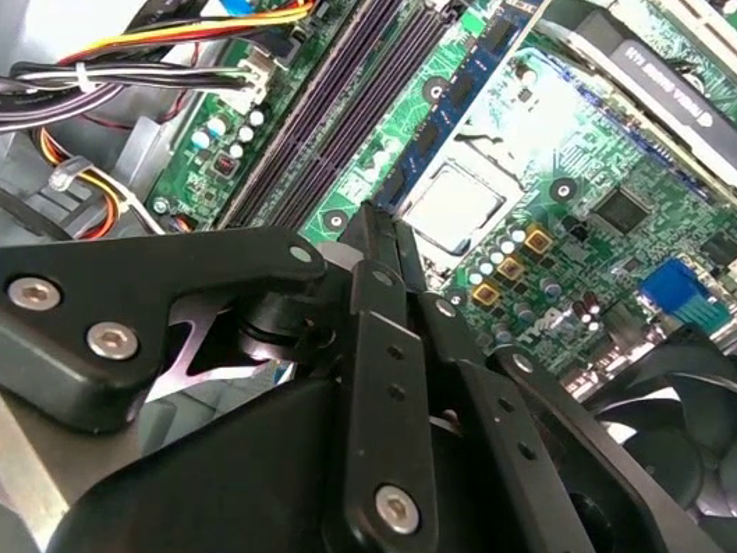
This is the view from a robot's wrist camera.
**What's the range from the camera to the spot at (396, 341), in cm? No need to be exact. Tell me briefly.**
Around 10 centimetres.

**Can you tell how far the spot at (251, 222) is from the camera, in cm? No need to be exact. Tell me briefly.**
Looks like 26 centimetres.

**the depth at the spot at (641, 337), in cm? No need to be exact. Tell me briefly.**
Estimated at 27 centimetres.

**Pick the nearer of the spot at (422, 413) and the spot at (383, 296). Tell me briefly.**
The spot at (422, 413) sits closer.

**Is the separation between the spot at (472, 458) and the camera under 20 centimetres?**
yep

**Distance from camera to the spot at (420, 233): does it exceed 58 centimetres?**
nope

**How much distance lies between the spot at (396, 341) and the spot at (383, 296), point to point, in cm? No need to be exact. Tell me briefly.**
Roughly 2 centimetres.

